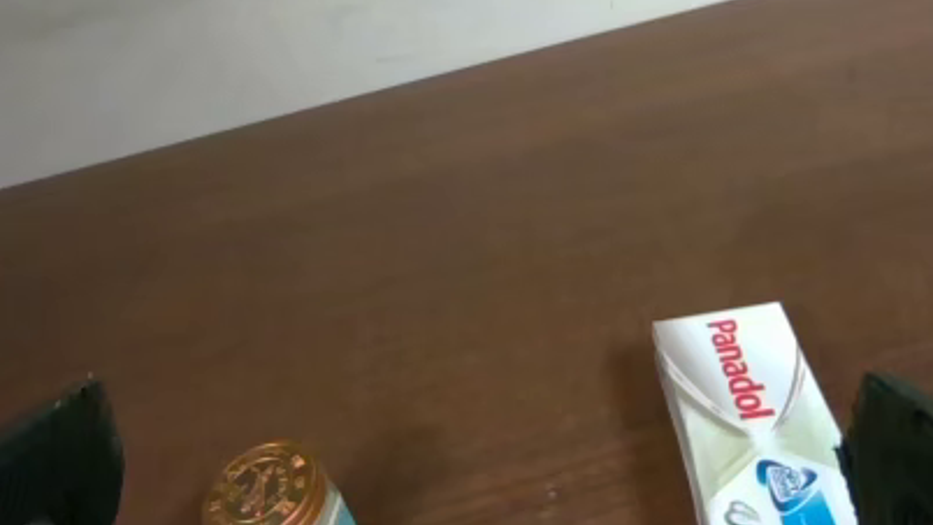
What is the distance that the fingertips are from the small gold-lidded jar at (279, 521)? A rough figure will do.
~0.17 m
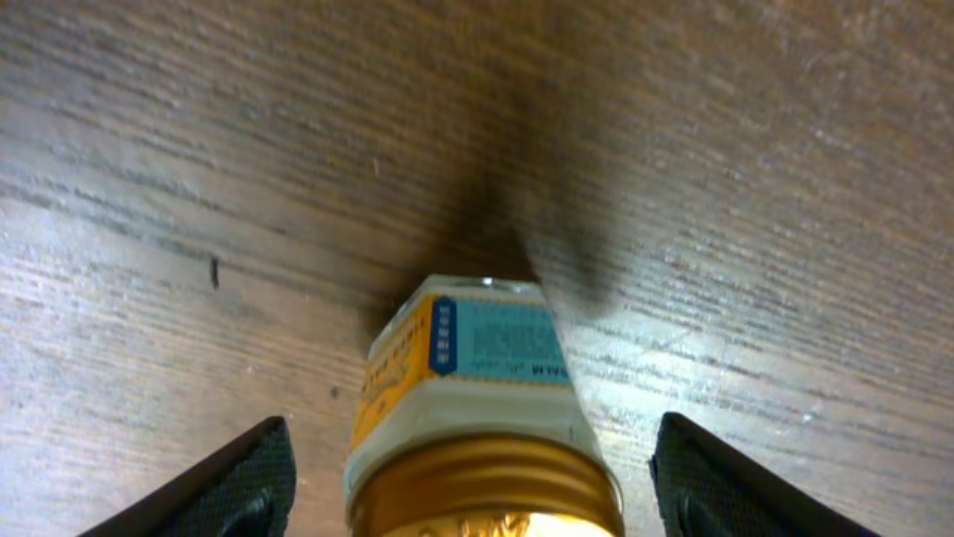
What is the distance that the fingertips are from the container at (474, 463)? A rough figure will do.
~0.04 m
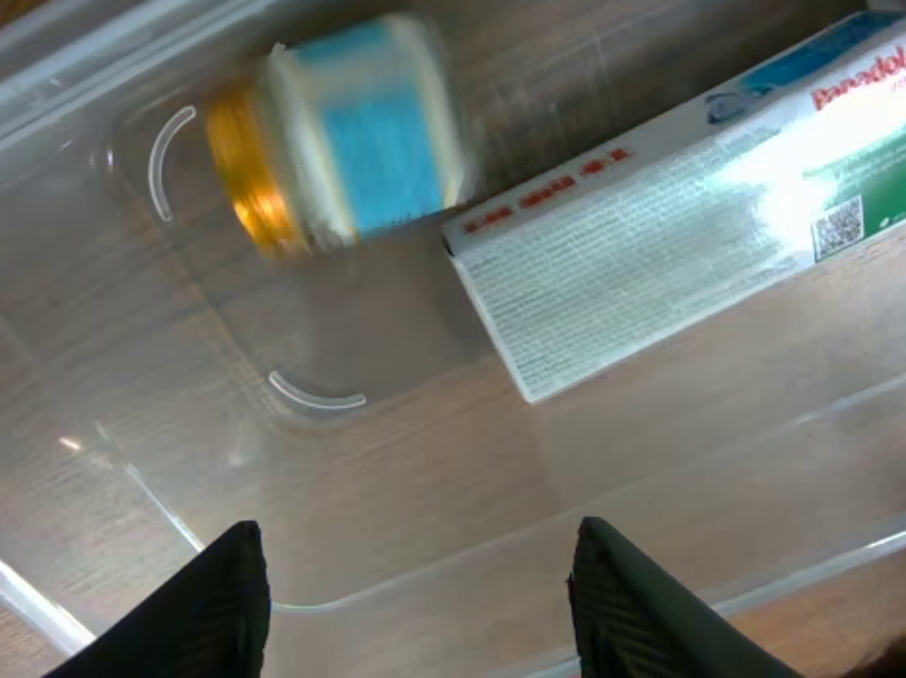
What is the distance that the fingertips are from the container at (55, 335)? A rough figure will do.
~0.14 m
